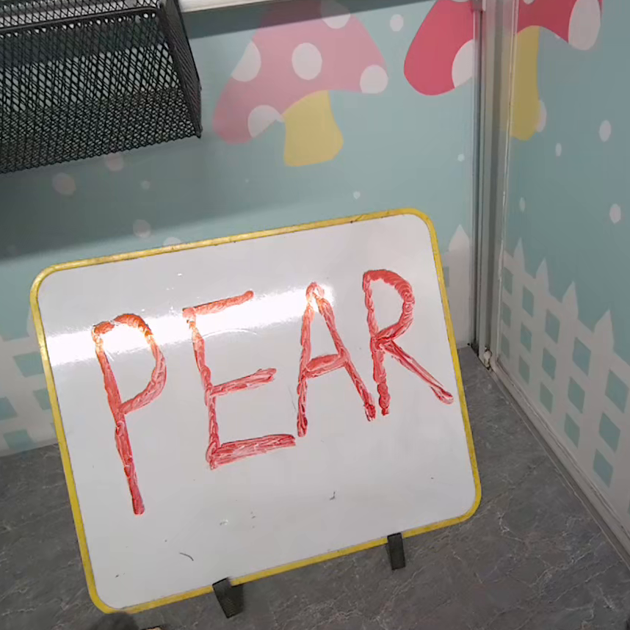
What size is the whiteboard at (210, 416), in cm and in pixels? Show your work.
Physical size: about 35.2 cm
Edge pixels: (60, 444), (459, 370)
Size in pixels = sqrt((459 - 60)^2 + (444 - 370)^2) = 406 px
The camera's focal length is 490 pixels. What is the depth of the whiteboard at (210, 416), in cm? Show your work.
Depth = focal length * physical size / size in pixels = 490 * 35.2 / 406 = 42.5 cm
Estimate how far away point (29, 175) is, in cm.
53.0
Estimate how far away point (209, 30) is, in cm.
50.7
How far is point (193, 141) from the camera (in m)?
0.553
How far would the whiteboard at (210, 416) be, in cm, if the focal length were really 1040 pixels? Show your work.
Depth = focal length * physical size / size in pixels = 1040 * 35.2 / 406 = 90.2 cm
